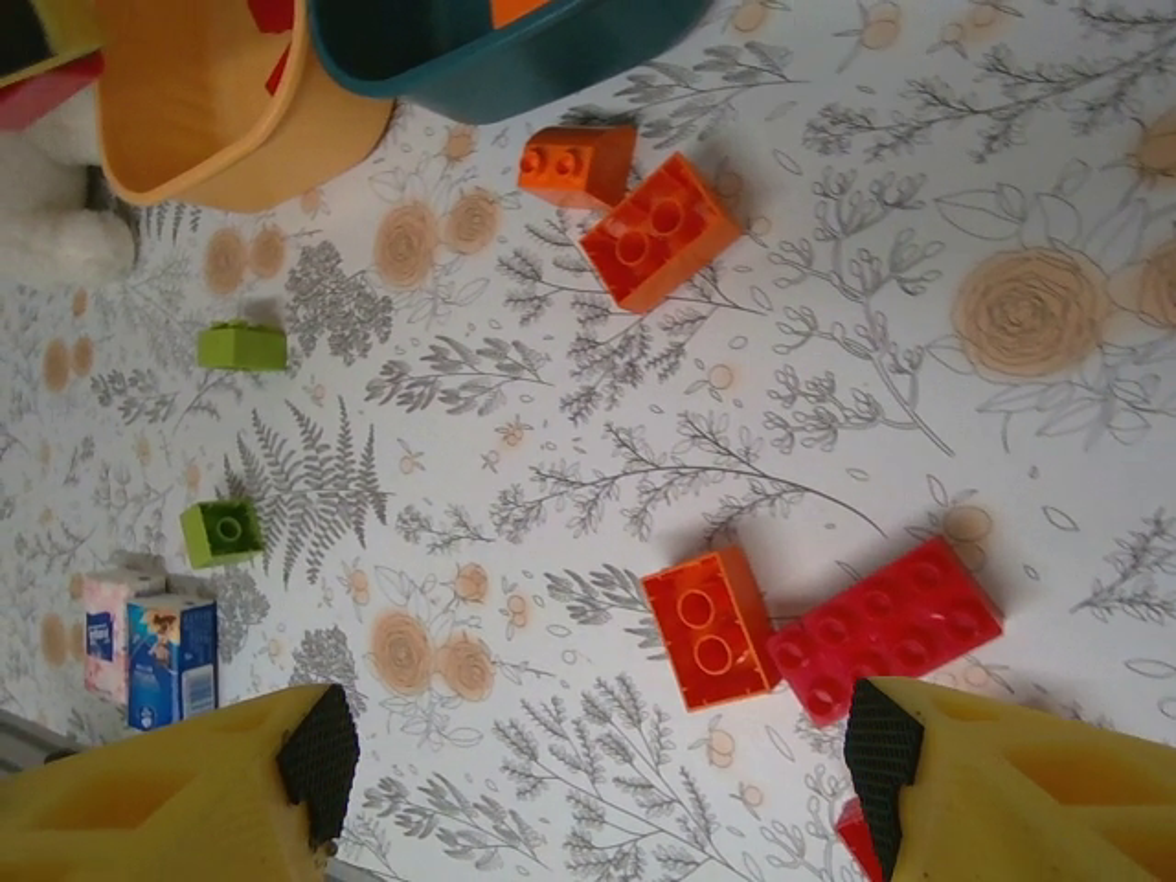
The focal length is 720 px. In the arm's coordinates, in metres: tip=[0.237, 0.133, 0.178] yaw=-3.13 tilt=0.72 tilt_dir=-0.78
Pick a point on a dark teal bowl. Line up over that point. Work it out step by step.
Dark teal bowl: pixel (364, 41)
Spot straight below the gripper: (863, 566)
Error right in the image ≈ -0.175 m
Error up in the image ≈ 0.209 m
Image right, in the arm's axes = (cos(yaw), sin(yaw)) = (cos(-3.13), sin(-3.13)) = (-1.000, -0.012)
Image up, in the arm's axes = (-sin(yaw), cos(yaw)) = (0.012, -1.000)
Move = error right * image right + error up * image up = -0.175 * (-1.000, -0.012) + 0.209 * (0.012, -1.000) = (0.178, -0.207) m
Target = tip + move = (0.237, 0.133) + (0.178, -0.207) = (0.415, -0.074) m
Distance to move = sqrt(0.178^2 + (-0.207)^2) = 0.273 m
Lined up before the move (within 0.02 m)? 0.273 >= 0.02, so no
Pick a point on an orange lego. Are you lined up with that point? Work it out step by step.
Orange lego: pixel (704, 601)
Spot straight below the gripper: (863, 566)
Error right in the image ≈ -0.048 m
Error up in the image ≈ -0.011 m
Image right, in the arm's axes = (cos(yaw), sin(yaw)) = (cos(-3.13), sin(-3.13)) = (-1.000, -0.012)
Image up, in the arm's axes = (-sin(yaw), cos(yaw)) = (0.012, -1.000)
Move = error right * image right + error up * image up = -0.048 * (-1.000, -0.012) + (-0.011) * (0.012, -1.000) = (0.048, 0.012) m
Target = tip + move = (0.237, 0.133) + (0.048, 0.012) = (0.285, 0.145) m
Distance to move = sqrt(0.048^2 + 0.012^2) = 0.049 m
Lined up (within 0.02 m)? 0.049 >= 0.02, so no
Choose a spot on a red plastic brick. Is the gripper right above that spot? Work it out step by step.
Red plastic brick: pixel (921, 614)
Spot straight below the gripper: (863, 566)
Error right in the image ≈ 0.019 m
Error up in the image ≈ -0.011 m
Image right, in the arm's axes = (cos(yaw), sin(yaw)) = (cos(-3.13), sin(-3.13)) = (-1.000, -0.012)
Image up, in the arm's axes = (-sin(yaw), cos(yaw)) = (0.012, -1.000)
Move = error right * image right + error up * image up = 0.019 * (-1.000, -0.012) + (-0.011) * (0.012, -1.000) = (-0.019, 0.011) m
Target = tip + move = (0.237, 0.133) + (-0.019, 0.011) = (0.218, 0.144) m
Distance to move = sqrt((-0.019)^2 + 0.011^2) = 0.022 m
Lined up (within 0.02 m)? 0.022 >= 0.02, so no
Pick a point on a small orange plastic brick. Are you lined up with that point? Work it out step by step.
Small orange plastic brick: pixel (574, 166)
Spot straight below the gripper: (863, 566)
Error right in the image ≈ -0.086 m
Error up in the image ≈ 0.142 m
Image right, in the arm's axes = (cos(yaw), sin(yaw)) = (cos(-3.13), sin(-3.13)) = (-1.000, -0.012)
Image up, in the arm's axes = (-sin(yaw), cos(yaw)) = (0.012, -1.000)
Move = error right * image right + error up * image up = -0.086 * (-1.000, -0.012) + 0.142 * (0.012, -1.000) = (0.088, -0.141) m
Target = tip + move = (0.237, 0.133) + (0.088, -0.141) = (0.325, -0.008) m
Distance to move = sqrt(0.088^2 + (-0.141)^2) = 0.166 m
Lined up (within 0.02 m)? 0.166 >= 0.02, so no
